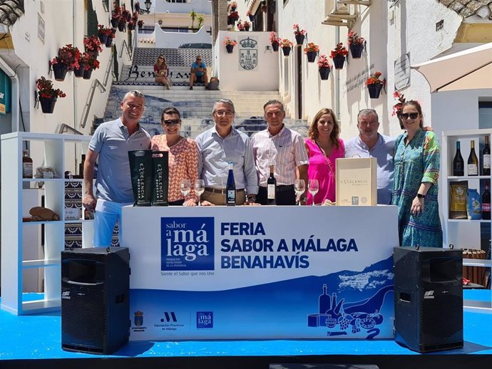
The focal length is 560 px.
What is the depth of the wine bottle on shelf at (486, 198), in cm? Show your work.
Edges: (485, 181), (486, 220)
True size ≈ 32.6 cm
Size in pixels = √((486 - 485)² + (220 - 181)²) = 39 px
Depth = focal length · true size / size in pixels = 560 · 32.6 / 39 = 468.1 cm
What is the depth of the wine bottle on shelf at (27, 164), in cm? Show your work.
Edges: (27, 150), (27, 178)
True size ≈ 24.0 cm
Size in pixels = 178 - 150 = 28 px
Depth = focal length · true size / size in pixels = 560 · 24.0 / 28 = 480.0 cm
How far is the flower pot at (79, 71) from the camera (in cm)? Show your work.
Edges: (79, 63), (79, 77)
True size ≈ 24.7 cm
Size in pixels = 77 - 63 = 14 px
Depth = focal length · true size / size in pixels = 560 · 24.7 / 14 = 988.0 cm
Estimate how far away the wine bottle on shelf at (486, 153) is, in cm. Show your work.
Edges: (486, 135), (486, 175)
True size ≈ 33.3 cm
Size in pixels = 175 - 135 = 40 px
Depth = focal length · true size / size in pixels = 560 · 33.3 / 40 = 466.2 cm
